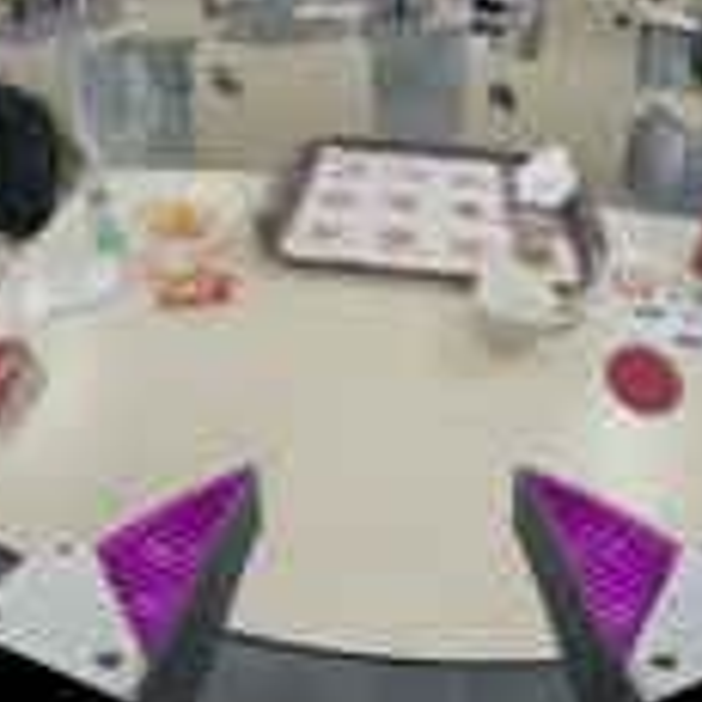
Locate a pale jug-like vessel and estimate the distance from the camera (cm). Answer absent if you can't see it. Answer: <521, 296>, 51 cm
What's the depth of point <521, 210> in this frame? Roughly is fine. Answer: 67 cm
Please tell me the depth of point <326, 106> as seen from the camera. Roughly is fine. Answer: 89 cm
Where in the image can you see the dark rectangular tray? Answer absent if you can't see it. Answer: <430, 204>
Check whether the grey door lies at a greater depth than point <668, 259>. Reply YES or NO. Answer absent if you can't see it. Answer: absent
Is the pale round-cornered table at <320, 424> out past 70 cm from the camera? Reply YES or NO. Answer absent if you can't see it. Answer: NO
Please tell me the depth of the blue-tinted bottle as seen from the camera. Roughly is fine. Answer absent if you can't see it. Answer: 61 cm
